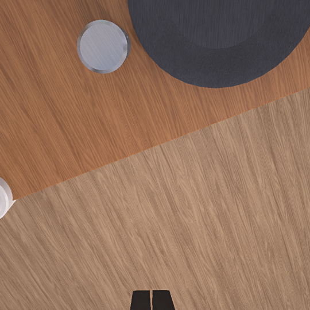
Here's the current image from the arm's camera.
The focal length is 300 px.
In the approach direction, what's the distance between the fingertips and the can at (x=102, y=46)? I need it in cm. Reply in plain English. 24.4 cm in the pointing direction.
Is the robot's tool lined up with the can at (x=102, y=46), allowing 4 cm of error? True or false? false
